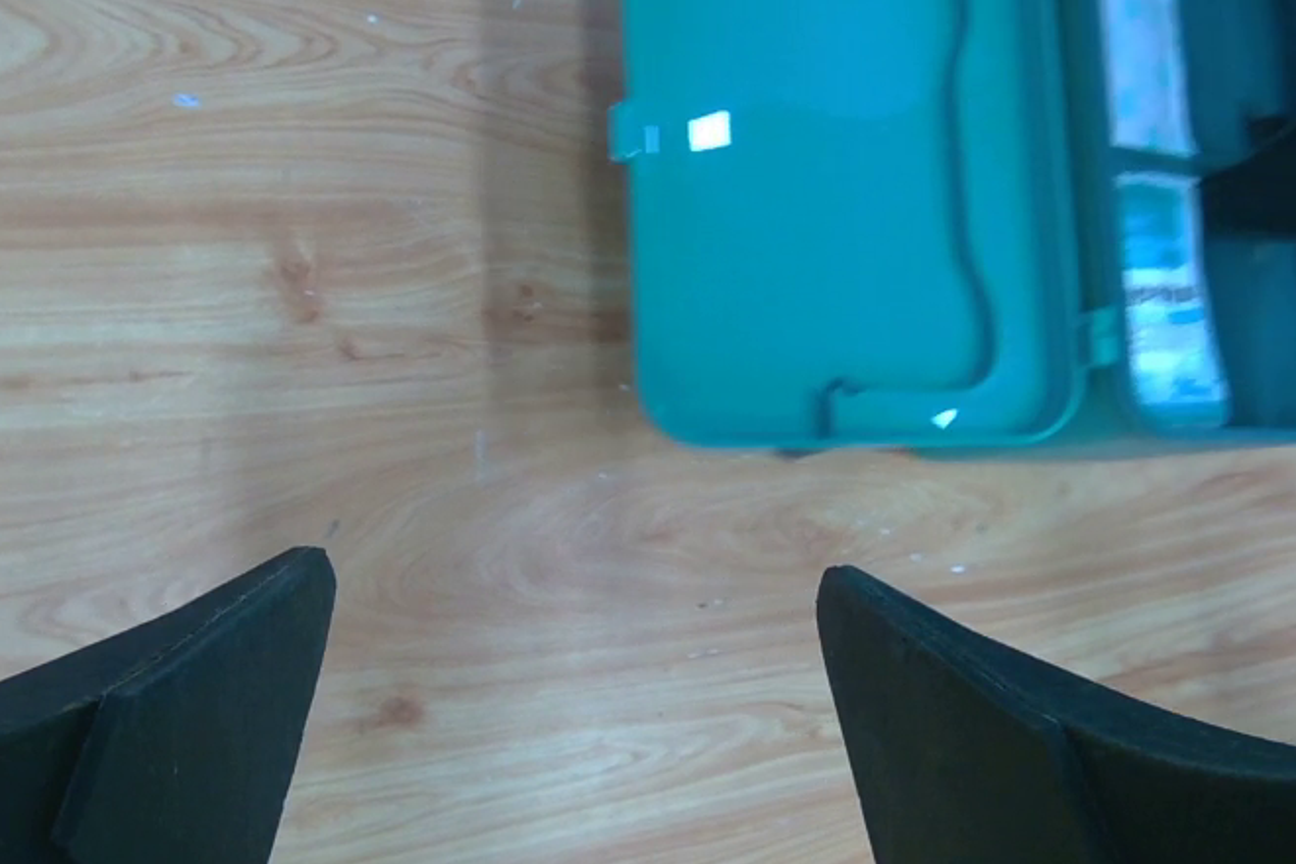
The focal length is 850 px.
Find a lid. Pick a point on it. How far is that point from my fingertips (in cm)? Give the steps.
Where the fingertips would meet: pixel (570, 578), depth: about 14.9 cm
Lid: pixel (839, 140), depth: about 30.5 cm
Forward = object depth - fingertip depth = 30.5 - 14.9 = 15.6 cm
Right of the fingertips: about 9.6 cm
Down from the fingertips: about -13.8 cm
Total distance = sqrt(forward^2 + right^2 + down^2) = sqrt(15.6^2 + 9.6^2 + (-13.8)^2) = 22.9 cm
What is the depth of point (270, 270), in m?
0.325
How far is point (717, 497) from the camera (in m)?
0.379
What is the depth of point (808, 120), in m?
0.304
